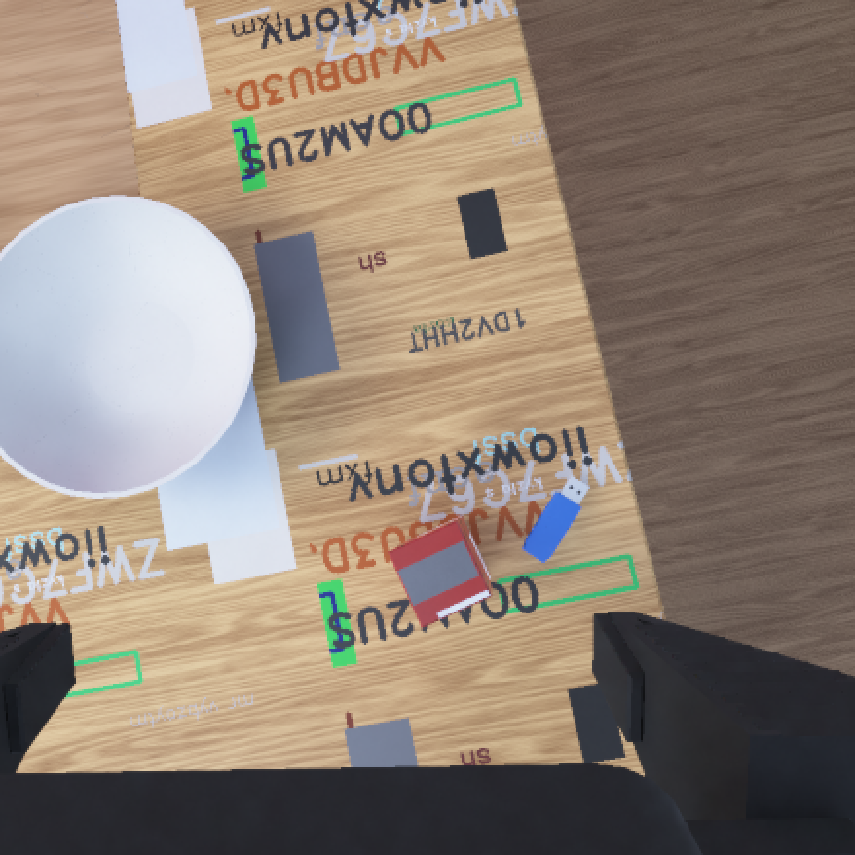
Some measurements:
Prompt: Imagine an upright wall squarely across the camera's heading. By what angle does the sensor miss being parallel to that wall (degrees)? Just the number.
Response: 84

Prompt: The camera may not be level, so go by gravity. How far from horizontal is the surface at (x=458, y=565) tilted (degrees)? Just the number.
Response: 0

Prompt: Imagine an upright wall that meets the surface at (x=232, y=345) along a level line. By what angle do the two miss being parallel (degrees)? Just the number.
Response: 46

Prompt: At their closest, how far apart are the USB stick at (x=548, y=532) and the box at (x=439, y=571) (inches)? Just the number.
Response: 1

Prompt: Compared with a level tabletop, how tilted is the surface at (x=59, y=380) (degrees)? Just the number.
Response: 31

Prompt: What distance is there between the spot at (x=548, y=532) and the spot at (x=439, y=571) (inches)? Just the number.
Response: 5

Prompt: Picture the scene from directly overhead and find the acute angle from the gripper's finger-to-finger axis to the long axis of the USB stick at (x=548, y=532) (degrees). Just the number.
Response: 56

